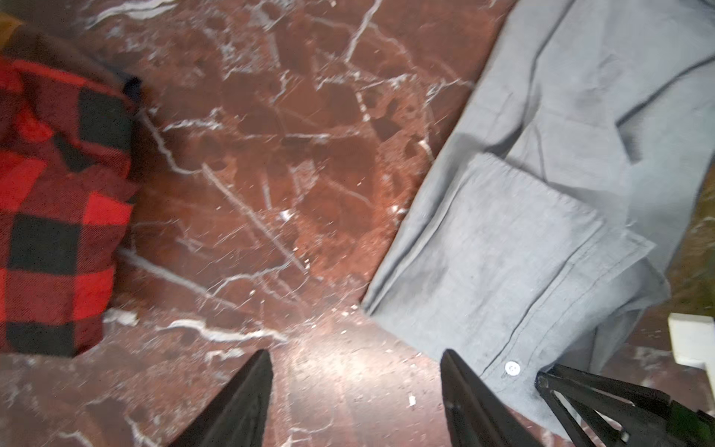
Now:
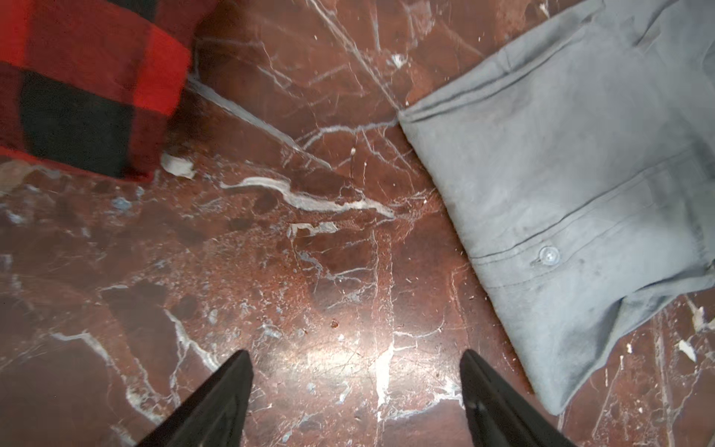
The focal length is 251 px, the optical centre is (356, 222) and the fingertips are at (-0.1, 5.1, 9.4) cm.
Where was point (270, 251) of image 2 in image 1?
[193, 373]
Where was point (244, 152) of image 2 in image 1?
[170, 302]
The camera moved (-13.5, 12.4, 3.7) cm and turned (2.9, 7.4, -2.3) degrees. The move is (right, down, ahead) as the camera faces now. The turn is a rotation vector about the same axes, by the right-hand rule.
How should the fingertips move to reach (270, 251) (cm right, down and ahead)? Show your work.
Match in image 1: (193, 373)
Lens distortion: small, but non-square pixels can throw off triangulation
Depth ~ 17.9 cm
Right of the camera = (x - centre x) * depth / focal length = (270 - 356) * 17.9 / 251 = -6.1 cm
Down from the camera = (y - centre y) * depth / focal length = (251 - 222) * 17.9 / 251 = 2.1 cm
Offset = (right, down, depth) - fingertips = (-6.1, 2.1, 17.9) - (-0.1, 5.1, 9.4) = (-6.0, -3.0, 8.5) cm
Would closing now pinch that exact spot? no
